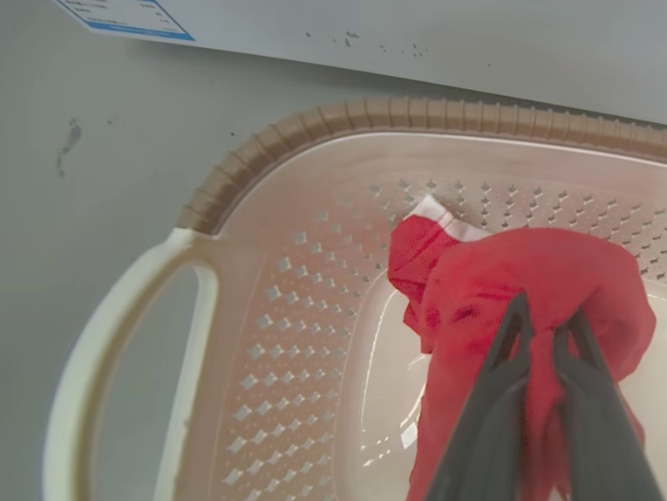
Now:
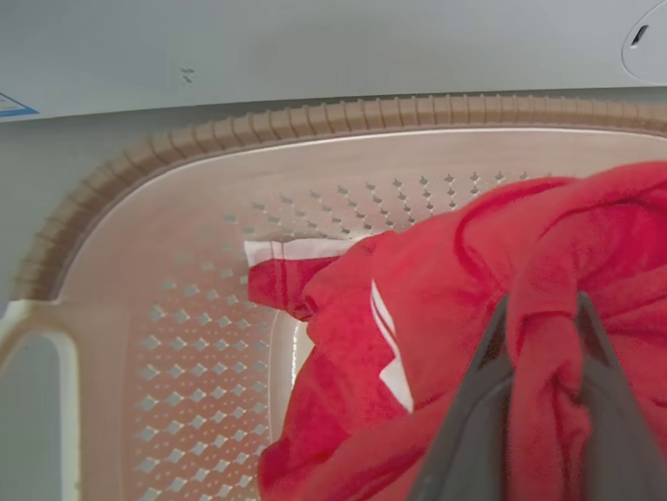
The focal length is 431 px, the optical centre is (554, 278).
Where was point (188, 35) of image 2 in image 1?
[370, 3]
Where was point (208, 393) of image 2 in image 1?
[301, 351]
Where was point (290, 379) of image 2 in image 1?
[369, 351]
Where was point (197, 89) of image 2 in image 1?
[352, 54]
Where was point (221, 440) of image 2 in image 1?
[299, 399]
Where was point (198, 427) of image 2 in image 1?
[287, 382]
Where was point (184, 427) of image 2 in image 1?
[277, 380]
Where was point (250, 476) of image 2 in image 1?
[313, 440]
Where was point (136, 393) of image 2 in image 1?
[250, 339]
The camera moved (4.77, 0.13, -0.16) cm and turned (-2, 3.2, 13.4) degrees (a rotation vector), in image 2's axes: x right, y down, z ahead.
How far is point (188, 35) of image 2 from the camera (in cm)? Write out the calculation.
Same point in image 1: (370, 3)
Lens distortion: too large to triangulate
Depth by eye ≈ 21.0 cm
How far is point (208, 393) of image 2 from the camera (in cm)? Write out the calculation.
Same point in image 1: (301, 351)
Lens distortion: too large to triangulate
Depth by eye ≈ 21.9 cm
